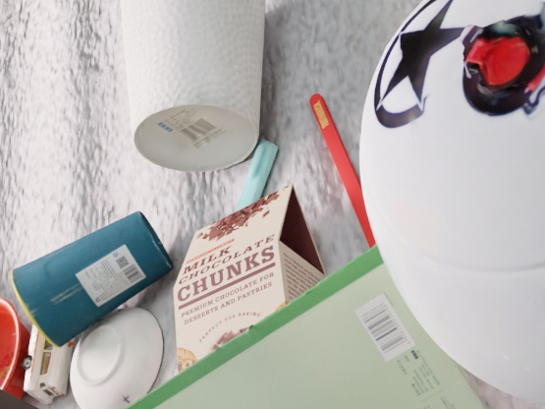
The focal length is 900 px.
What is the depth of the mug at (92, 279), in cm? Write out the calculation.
Endpoints: (26, 315), (159, 237)
Actual size ≈ 13.2 cm
Size in pixels = √((159 − 26)² + (315 − 237)²) = 154 px
Depth = focal length × actual size ÷ size in pixels = 900 × 13.2 ÷ 154 = 77.1 cm
